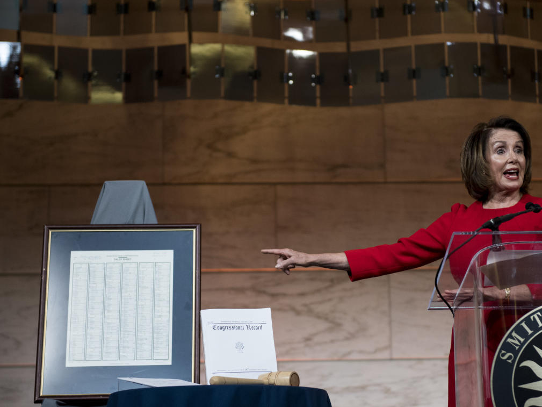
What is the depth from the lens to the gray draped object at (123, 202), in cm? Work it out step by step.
Edges: (90, 221), (157, 221)
True size across the view ≈ 26.1 cm
Size in the image = 157 − 90 = 67 px
Focal length ≈ 1430 px
Depth = focal length × true size / size in the image = 1430 × 26.1 / 67 = 557.1 cm
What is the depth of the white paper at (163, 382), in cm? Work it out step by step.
Edges: (125, 381), (198, 384)
True size across the view ≈ 20.9 cm
Size in the image = √((198 − 125)² + (384 − 381)²) = 73 px
Depth = focal length × true size / size in the image = 1430 × 20.9 / 73 = 409.4 cm
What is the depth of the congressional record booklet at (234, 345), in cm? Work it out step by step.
Edges: (202, 345), (274, 345)
True size across the view ≈ 21.9 cm
Size in the image = 274 − 202 = 72 px
Depth = focal length × true size / size in the image = 1430 × 21.9 / 72 = 435.0 cm
